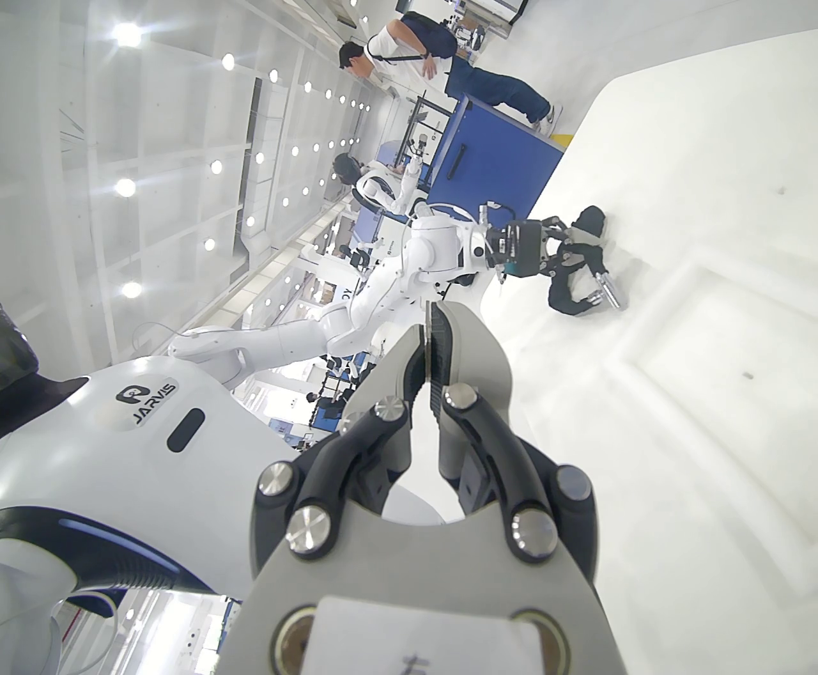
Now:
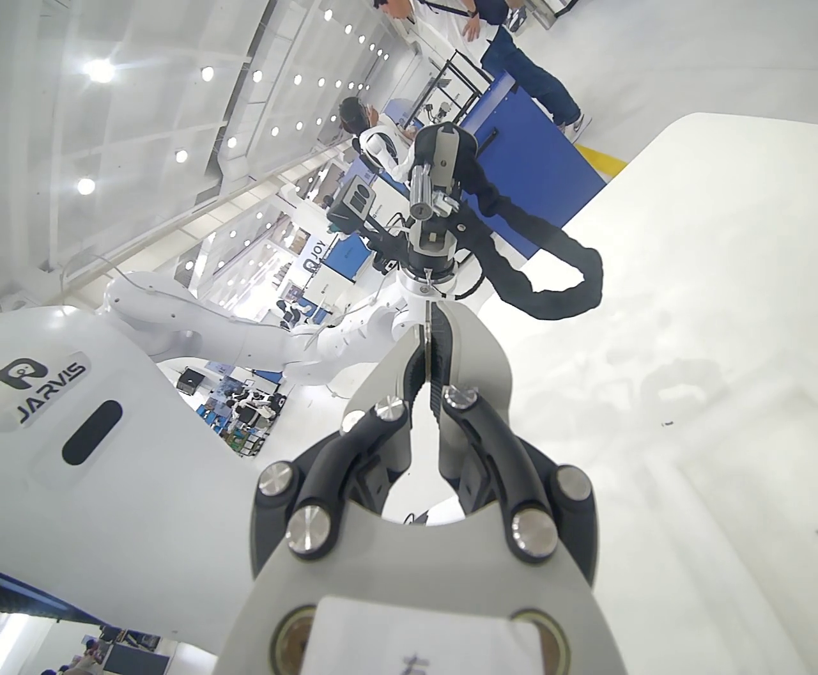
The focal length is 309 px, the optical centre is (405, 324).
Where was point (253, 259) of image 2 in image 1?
[288, 318]
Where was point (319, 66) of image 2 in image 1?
[311, 134]
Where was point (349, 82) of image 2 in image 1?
[341, 140]
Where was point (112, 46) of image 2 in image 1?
[129, 163]
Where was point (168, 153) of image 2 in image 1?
[198, 245]
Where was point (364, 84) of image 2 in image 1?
[354, 138]
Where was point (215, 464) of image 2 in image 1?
[277, 453]
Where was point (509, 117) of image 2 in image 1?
[472, 130]
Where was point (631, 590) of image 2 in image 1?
[626, 477]
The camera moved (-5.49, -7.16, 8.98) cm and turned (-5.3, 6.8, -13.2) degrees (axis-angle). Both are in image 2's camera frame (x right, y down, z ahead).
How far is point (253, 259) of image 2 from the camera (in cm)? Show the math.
In image 1: (288, 318)
Lens distortion: small
Without the rotation = (288, 318) rotated by (5.3, -6.8, 13.2) degrees = (251, 256)
Parallax in y = 256 - 259 = -3 px, too small to triangulate
Depth ~ 537.9 cm
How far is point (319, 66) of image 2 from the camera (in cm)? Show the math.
In image 1: (311, 134)
Lens distortion: too large to triangulate
Depth ~ 495.4 cm
